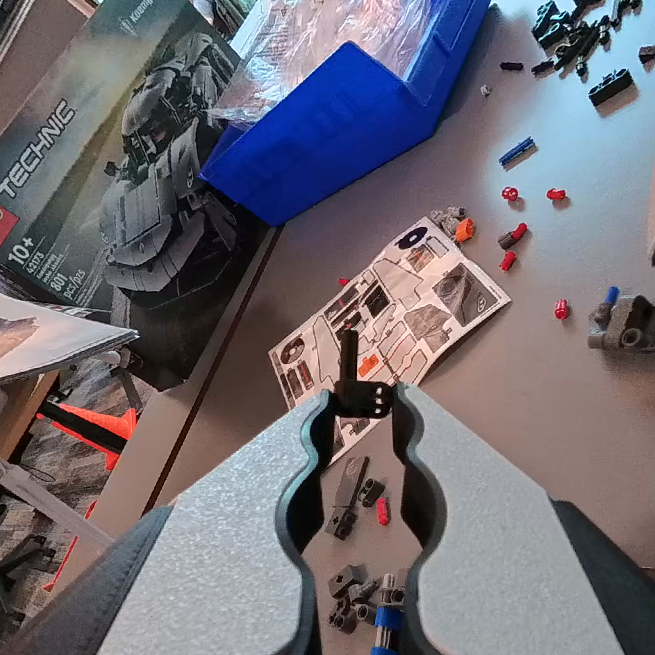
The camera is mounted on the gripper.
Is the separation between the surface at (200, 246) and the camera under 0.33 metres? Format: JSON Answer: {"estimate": false}
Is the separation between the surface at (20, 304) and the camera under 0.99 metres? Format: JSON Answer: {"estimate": true}
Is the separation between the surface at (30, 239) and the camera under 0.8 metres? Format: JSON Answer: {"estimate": true}
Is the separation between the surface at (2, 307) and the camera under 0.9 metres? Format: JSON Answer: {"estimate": true}
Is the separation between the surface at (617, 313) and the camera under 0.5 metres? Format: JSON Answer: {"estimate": true}
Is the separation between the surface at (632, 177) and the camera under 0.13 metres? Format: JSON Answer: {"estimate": false}
